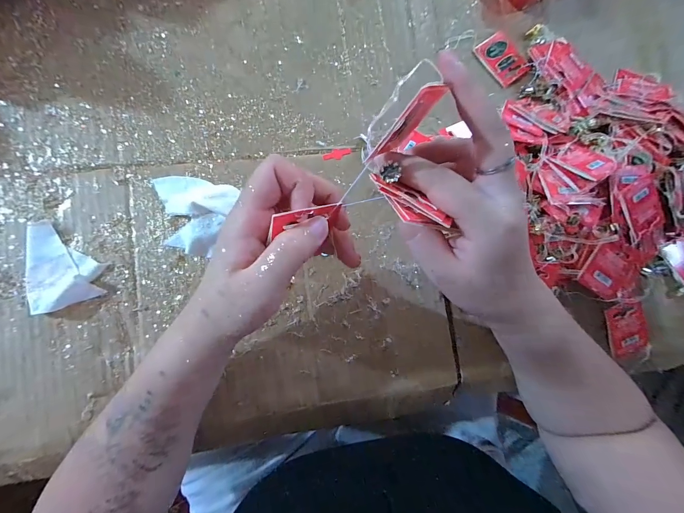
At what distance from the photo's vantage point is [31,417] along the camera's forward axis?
0.869ft

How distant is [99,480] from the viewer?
21.1 cm

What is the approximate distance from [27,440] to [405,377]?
0.346 metres

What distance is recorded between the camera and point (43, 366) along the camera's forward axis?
266 millimetres

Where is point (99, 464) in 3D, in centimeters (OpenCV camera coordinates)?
(-17.2, 14.7, 21.2)

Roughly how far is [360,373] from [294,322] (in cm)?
8.3

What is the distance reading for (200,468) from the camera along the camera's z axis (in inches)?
14.18

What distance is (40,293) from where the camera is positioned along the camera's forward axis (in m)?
0.265

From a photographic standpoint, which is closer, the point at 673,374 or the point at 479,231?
the point at 479,231

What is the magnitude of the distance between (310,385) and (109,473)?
159 mm

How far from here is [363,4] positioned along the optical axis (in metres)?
0.345

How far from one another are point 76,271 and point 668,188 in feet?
1.980

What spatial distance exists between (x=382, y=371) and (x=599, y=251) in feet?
0.826

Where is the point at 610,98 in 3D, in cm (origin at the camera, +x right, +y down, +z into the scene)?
(30.6, -18.1, 34.1)

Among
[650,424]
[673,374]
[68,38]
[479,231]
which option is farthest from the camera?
[673,374]

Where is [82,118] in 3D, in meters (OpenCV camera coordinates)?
(-0.252, -0.134, 0.291)

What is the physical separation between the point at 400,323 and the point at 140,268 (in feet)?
0.848

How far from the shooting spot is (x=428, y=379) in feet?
1.018

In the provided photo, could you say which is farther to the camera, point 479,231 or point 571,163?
point 571,163

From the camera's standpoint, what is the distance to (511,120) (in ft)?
1.052

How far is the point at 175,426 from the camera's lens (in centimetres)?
22.5

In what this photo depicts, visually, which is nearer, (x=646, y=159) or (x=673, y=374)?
(x=646, y=159)

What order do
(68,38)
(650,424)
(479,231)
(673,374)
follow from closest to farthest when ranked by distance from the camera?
(479,231), (650,424), (68,38), (673,374)
